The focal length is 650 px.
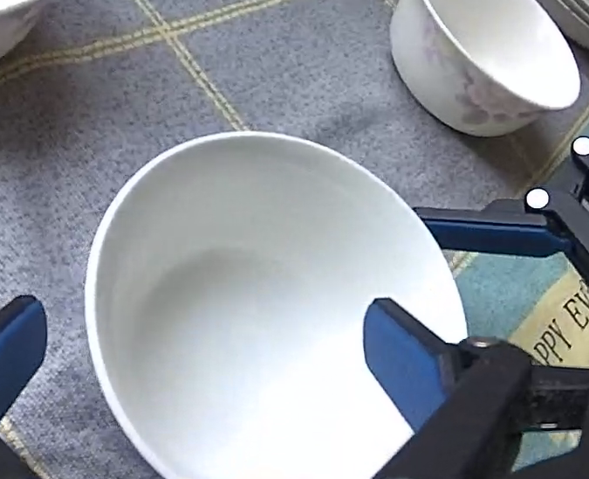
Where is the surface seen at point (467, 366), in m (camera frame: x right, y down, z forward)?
(0.029, 0.022, 0.106)

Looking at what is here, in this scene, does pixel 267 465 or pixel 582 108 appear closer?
pixel 267 465

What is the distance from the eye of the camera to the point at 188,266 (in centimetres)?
18.0

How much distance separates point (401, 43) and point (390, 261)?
0.16m

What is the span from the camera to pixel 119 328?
159mm

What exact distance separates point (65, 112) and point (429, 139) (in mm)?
181

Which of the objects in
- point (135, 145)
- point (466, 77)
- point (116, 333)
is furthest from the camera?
point (466, 77)

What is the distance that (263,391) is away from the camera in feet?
0.58

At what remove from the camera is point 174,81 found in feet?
0.84

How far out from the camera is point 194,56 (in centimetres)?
27.1

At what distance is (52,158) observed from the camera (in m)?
0.21

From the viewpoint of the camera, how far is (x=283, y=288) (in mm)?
192

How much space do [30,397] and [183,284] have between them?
5.6cm

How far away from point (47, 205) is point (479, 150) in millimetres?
228

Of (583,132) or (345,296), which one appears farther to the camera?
(583,132)

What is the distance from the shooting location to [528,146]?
0.36m

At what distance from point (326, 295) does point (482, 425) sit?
11.3cm

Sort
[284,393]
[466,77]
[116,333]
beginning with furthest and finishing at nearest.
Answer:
[466,77] > [284,393] > [116,333]

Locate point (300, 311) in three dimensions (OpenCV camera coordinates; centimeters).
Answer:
(0.2, 2.1, 19.1)

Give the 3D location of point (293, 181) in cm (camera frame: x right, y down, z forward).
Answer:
(0.0, -1.7, 18.8)

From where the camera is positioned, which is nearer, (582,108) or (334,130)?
(334,130)

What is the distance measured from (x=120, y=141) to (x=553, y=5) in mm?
357

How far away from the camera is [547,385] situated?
3.81 inches
